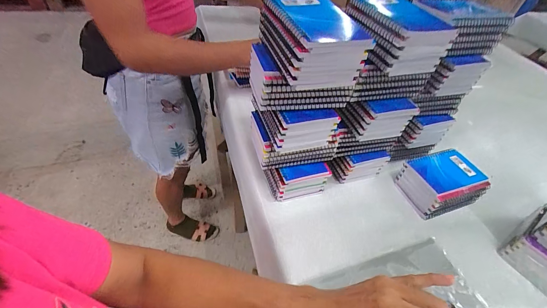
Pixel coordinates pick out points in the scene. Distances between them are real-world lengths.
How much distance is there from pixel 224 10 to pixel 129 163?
0.89 m

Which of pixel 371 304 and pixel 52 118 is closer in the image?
pixel 371 304

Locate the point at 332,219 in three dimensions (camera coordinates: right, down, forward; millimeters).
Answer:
(100, 112, 455)

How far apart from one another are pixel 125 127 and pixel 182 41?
361 mm

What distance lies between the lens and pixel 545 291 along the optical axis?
0.40 m

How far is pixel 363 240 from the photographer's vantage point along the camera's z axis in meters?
0.43

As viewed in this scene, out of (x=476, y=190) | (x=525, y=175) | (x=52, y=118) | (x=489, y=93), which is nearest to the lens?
(x=476, y=190)

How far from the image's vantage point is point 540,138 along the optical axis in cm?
64.9

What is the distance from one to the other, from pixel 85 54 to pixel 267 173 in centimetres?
51.9

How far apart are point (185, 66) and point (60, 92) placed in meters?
1.64

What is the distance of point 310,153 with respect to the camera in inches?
17.19

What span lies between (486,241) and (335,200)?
25.9 centimetres

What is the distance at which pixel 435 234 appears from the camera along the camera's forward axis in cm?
44.9

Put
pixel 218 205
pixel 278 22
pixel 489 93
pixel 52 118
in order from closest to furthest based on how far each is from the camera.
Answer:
pixel 278 22 < pixel 489 93 < pixel 218 205 < pixel 52 118

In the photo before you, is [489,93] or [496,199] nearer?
[496,199]

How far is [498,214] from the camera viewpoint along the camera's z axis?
19.15 inches

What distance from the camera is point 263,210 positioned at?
0.46m

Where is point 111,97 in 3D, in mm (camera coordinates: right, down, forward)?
(-406, -141, 667)

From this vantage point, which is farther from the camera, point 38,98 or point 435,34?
point 38,98

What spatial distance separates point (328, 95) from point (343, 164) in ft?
0.53

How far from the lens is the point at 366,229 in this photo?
17.46 inches

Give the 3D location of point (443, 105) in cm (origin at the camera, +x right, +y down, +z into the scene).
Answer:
(30.7, -8.8, 48.1)

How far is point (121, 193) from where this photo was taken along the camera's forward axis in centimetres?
128.3
